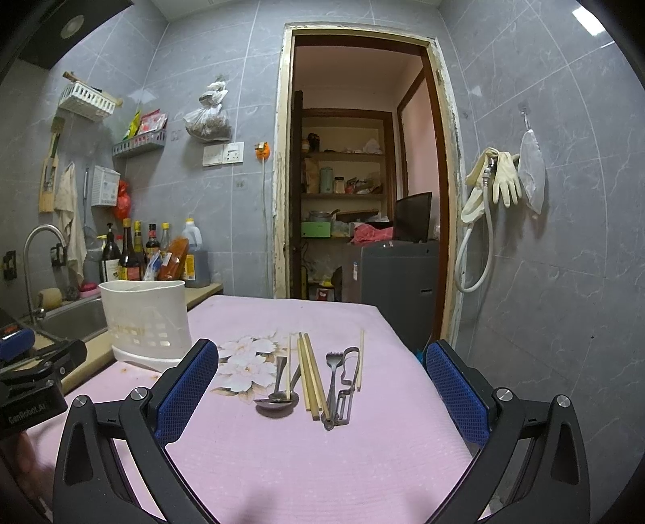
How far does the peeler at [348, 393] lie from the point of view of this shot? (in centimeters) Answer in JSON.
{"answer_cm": 27.4}
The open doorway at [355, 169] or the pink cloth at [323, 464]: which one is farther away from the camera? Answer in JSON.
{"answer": "open doorway"}
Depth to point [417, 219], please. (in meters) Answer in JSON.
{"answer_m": 1.405}
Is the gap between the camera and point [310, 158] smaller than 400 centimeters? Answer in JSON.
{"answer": true}
